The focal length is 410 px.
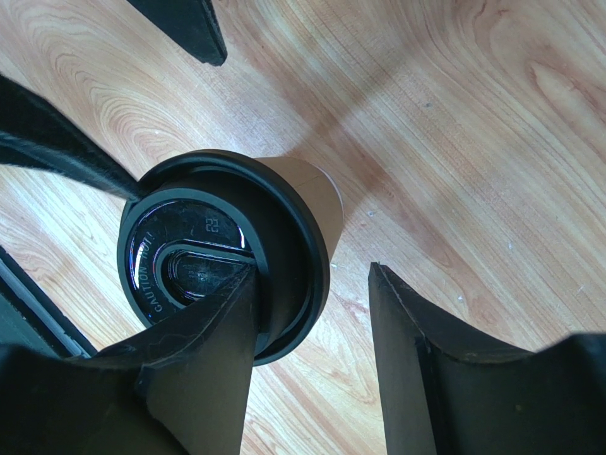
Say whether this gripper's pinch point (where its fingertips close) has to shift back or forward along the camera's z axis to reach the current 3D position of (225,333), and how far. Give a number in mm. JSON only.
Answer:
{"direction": "back", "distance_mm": 53}

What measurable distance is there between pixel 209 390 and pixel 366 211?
0.163 metres

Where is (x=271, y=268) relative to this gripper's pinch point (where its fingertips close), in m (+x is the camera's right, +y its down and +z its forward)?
(-0.014, -0.003, -0.014)

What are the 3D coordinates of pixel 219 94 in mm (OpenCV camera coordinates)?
(-48, -77, 238)

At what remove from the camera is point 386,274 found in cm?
12.9

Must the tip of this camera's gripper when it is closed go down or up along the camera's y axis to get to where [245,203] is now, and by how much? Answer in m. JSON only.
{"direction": "up", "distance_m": 0.025}

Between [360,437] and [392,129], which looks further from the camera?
[360,437]

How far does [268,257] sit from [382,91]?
0.121 m

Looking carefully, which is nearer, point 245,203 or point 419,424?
point 419,424

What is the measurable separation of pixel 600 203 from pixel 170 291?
0.658 ft

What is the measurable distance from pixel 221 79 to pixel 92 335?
0.234 meters

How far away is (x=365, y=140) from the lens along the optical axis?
0.718ft

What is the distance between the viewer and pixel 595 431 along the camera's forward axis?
0.033 meters

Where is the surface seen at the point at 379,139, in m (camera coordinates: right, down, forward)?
(0.041, -0.047, 0.216)

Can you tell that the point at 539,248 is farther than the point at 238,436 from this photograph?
Yes

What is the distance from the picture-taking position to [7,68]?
28.2cm

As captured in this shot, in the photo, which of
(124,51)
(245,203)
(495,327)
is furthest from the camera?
(124,51)

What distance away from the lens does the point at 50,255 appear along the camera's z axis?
32.2 cm

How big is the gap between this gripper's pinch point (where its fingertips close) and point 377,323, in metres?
0.036

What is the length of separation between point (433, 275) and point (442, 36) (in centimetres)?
12.4

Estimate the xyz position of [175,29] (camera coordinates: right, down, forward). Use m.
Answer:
(-0.052, -0.081, 0.166)

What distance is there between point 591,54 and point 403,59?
83 mm

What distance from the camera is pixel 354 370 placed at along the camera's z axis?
264 mm

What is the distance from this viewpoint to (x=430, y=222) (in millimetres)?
221

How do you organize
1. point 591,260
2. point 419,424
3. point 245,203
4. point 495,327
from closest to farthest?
point 419,424 < point 245,203 < point 591,260 < point 495,327

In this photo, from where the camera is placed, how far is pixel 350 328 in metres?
0.256

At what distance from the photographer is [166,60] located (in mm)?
242
